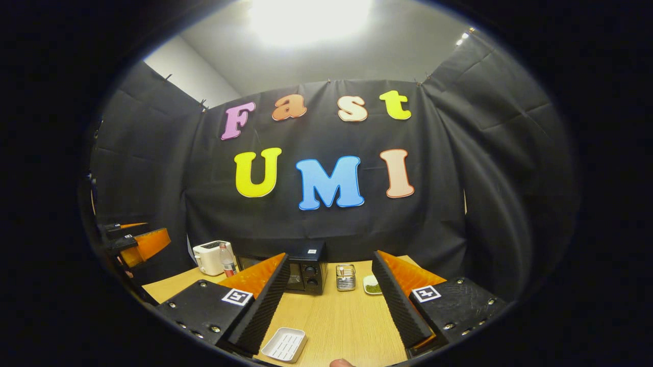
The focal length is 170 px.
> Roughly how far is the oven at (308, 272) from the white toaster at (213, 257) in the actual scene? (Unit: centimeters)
48.2 cm
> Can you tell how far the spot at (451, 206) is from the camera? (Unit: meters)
0.738 m
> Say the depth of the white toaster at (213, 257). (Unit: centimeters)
56.1 cm
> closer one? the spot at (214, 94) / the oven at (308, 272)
The oven at (308, 272)
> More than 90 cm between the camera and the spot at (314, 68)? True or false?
True
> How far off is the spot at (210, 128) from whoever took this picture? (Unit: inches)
38.6 in
